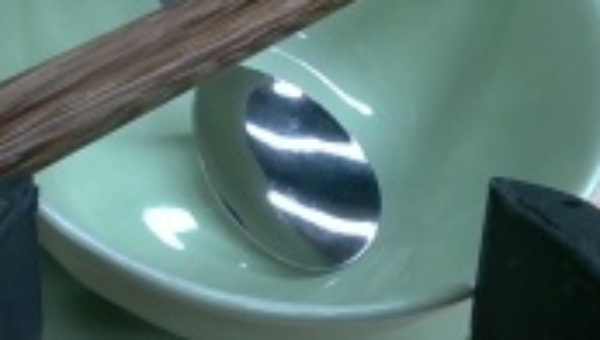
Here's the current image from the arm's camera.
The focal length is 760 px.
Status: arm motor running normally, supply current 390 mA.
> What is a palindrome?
A palindrome is a word or phrase that reads the same forwards and backwards.
> Report the depth value at the shiny metal spoon near x=296, y=164.
15.5 centimeters
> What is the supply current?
The supply current is 390 mA.
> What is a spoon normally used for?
A spoon is normally used for scooping, stirring or eating food.
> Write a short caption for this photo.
A shiny spoon rests in a pale green bowl beneath a brown wooden-looking stick.
> closer to camera: the spot at pixel x=369, y=123 or the spot at pixel x=140, y=53?
The spot at pixel x=140, y=53
> The spot at pixel x=379, y=102: how much farther than the spot at pixel x=57, y=112?
9.4 centimeters
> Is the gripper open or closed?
It looks open.
